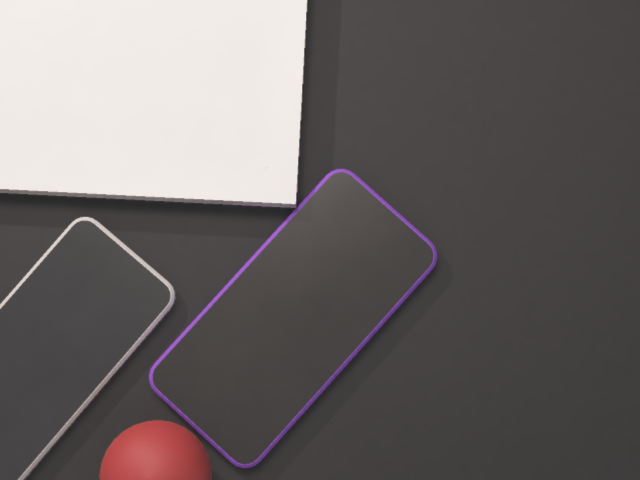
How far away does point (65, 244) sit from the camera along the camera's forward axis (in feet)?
2.10

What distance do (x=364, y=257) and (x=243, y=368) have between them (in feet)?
0.29

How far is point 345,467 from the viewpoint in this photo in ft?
2.08

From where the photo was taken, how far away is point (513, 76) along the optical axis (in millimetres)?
659

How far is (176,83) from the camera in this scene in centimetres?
65.6

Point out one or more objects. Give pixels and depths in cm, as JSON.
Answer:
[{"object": "phone", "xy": [292, 318], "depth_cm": 63.6}]

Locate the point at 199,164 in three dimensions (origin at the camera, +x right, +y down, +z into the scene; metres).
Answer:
(-0.066, -0.041, 0.651)

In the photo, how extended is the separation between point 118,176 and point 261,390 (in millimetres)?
141

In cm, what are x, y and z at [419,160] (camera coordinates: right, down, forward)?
(5.5, -4.4, 65.4)

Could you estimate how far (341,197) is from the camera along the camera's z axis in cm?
64.4

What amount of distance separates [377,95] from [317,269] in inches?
4.06

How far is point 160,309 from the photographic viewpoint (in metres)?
0.64

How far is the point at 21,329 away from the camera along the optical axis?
2.087ft

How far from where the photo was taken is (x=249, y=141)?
653 millimetres

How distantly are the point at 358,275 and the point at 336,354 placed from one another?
44 mm
